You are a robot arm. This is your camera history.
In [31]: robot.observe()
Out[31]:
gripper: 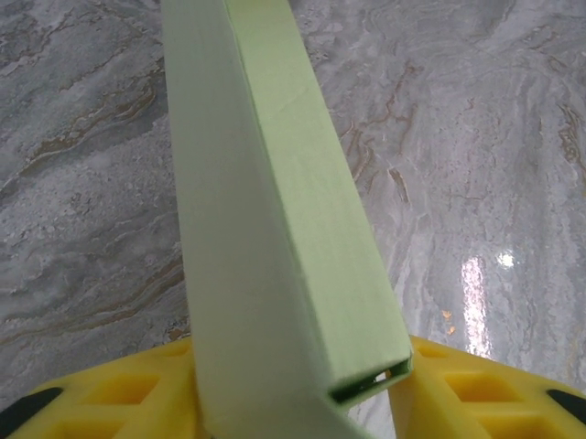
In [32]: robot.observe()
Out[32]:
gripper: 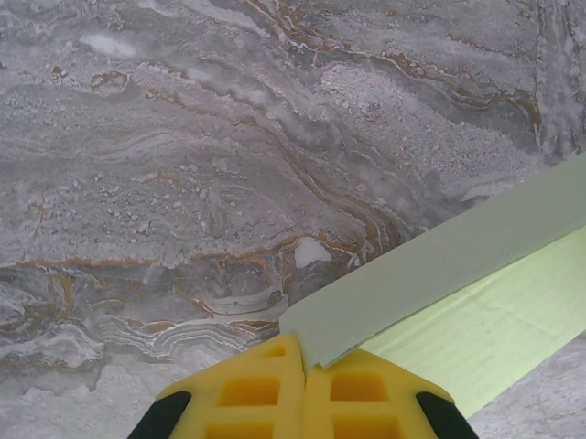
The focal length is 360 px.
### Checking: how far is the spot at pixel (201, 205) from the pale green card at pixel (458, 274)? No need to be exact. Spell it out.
one hundred sixty millimetres

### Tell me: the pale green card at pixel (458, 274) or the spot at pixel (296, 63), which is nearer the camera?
the pale green card at pixel (458, 274)

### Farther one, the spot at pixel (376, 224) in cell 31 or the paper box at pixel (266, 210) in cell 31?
the spot at pixel (376, 224) in cell 31

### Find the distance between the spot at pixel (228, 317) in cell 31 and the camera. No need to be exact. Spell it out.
sixty-eight millimetres

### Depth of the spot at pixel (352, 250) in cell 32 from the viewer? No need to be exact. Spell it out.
two hundred twenty millimetres

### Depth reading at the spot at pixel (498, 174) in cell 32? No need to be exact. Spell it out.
two hundred forty-nine millimetres

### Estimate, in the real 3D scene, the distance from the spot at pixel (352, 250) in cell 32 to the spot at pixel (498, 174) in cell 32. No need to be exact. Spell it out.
one hundred twenty-two millimetres

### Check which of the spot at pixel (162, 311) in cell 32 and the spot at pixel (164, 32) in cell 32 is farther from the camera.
the spot at pixel (164, 32) in cell 32

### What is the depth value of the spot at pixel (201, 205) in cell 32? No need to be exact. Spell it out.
two hundred eleven millimetres

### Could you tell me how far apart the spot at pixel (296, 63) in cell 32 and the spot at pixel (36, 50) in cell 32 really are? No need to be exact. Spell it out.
one hundred sixty millimetres

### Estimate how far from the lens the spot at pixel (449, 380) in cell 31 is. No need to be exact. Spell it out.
sixty-eight millimetres

